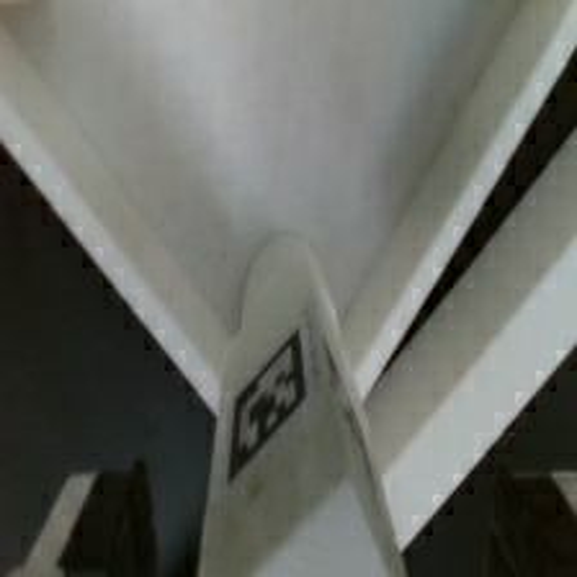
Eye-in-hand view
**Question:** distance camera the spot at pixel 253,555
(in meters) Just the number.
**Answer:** 0.07

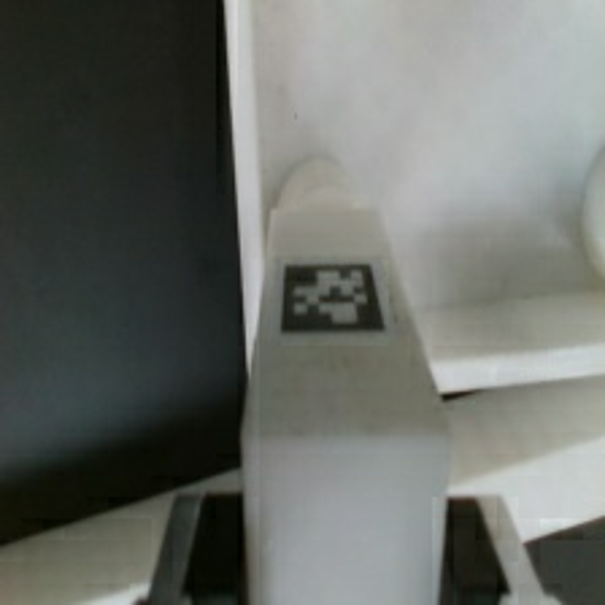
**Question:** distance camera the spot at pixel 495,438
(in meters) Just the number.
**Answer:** 0.15

